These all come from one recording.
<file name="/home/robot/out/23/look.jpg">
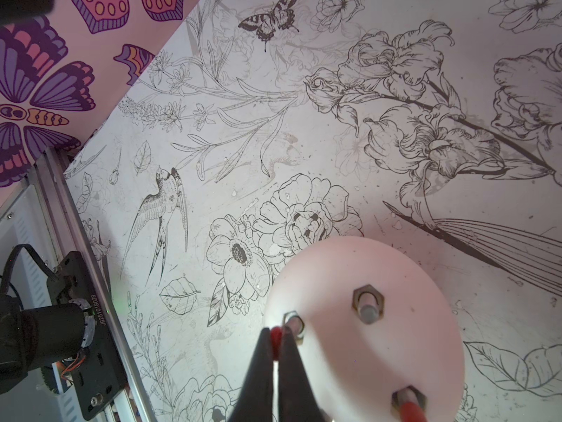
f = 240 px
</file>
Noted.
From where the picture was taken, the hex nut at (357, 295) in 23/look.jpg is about twelve centimetres away.
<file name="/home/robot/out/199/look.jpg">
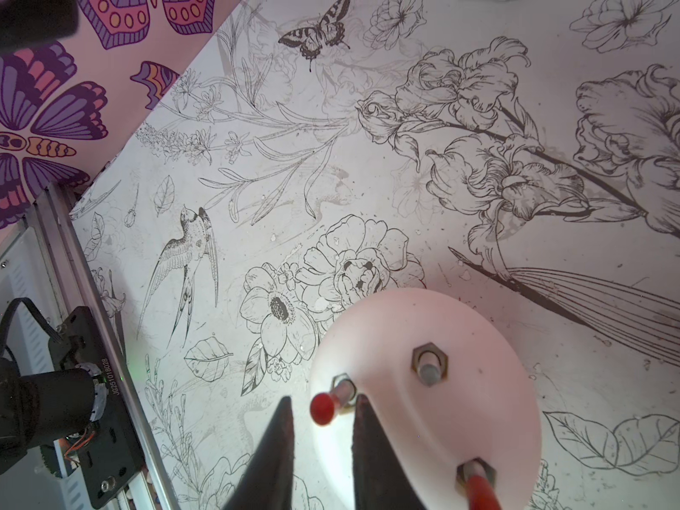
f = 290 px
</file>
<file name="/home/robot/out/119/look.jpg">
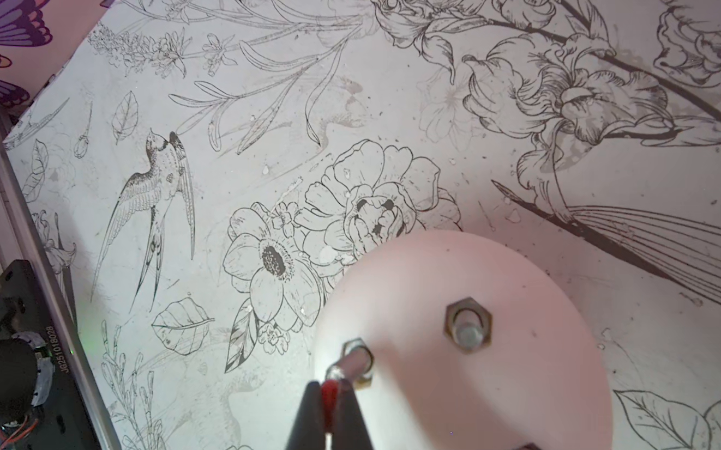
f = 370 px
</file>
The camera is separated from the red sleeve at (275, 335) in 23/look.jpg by nine centimetres.
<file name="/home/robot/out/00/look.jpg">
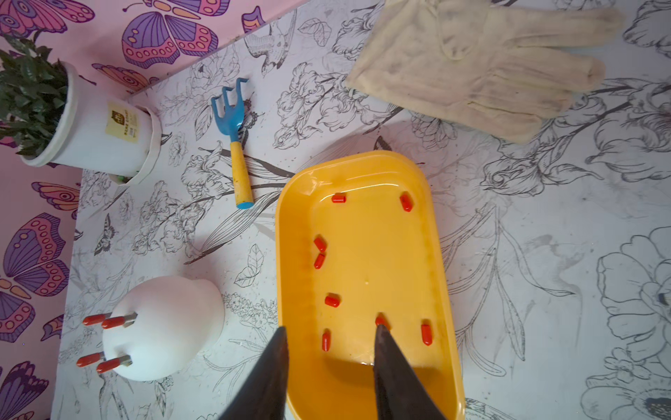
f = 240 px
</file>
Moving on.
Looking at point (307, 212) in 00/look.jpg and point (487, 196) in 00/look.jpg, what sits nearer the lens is point (487, 196) in 00/look.jpg.
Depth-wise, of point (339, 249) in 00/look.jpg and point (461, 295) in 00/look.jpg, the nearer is point (461, 295) in 00/look.jpg.
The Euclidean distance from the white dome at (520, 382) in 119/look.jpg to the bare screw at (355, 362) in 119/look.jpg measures five centimetres.
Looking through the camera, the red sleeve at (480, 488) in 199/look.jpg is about ten centimetres away.
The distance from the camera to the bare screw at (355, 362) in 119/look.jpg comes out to twelve centimetres.
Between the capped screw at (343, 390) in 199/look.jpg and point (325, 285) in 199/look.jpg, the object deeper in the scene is point (325, 285) in 199/look.jpg.
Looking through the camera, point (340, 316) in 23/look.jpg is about eleven centimetres away.
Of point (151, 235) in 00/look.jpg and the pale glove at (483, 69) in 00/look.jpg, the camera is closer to the pale glove at (483, 69) in 00/look.jpg.
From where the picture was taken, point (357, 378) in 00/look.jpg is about twenty-seven centimetres away.
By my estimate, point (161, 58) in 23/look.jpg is thirty-six centimetres from the camera.
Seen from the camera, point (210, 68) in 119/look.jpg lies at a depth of thirty centimetres.
